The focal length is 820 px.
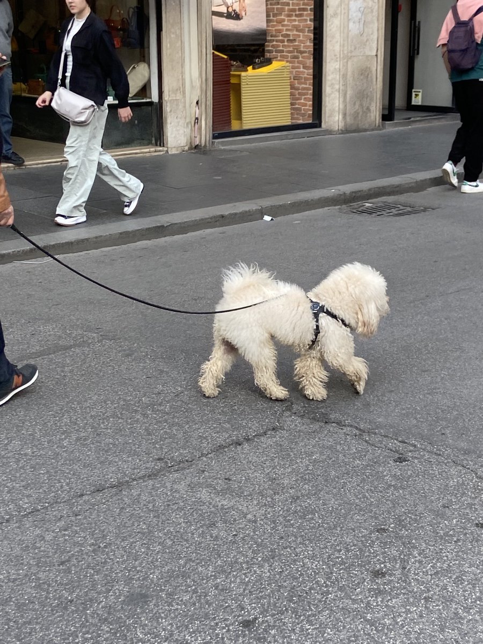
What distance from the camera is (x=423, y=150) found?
1242 cm

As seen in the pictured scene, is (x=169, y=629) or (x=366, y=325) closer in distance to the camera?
(x=169, y=629)

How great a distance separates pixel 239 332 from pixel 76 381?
43.1 inches

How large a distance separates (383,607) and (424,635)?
6.6 inches

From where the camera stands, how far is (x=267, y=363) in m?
4.10

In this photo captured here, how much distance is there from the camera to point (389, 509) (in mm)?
3250

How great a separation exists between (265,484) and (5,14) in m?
8.21

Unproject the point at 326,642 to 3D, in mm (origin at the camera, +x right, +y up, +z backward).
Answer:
(257, -976, -2498)

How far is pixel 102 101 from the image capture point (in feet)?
24.7

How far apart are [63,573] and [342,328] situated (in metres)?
1.86

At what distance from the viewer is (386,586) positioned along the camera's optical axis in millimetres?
2760

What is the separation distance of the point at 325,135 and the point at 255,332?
417 inches

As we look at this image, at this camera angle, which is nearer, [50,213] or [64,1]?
[50,213]

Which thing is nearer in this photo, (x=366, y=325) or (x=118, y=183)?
(x=366, y=325)

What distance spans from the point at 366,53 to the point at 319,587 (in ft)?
41.7

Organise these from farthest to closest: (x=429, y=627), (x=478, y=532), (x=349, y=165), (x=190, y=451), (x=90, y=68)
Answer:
(x=349, y=165)
(x=90, y=68)
(x=190, y=451)
(x=478, y=532)
(x=429, y=627)

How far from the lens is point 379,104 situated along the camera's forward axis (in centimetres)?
1463

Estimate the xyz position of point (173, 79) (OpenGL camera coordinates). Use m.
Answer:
(-0.99, 3.54, -11.95)

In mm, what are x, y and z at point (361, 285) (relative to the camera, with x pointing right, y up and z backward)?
(589, 178, -4031)

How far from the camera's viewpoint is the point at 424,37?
16719 millimetres

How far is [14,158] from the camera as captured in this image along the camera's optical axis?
10.7 metres

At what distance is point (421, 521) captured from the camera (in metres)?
3.15

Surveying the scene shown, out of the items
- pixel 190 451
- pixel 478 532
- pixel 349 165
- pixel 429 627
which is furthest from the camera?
pixel 349 165
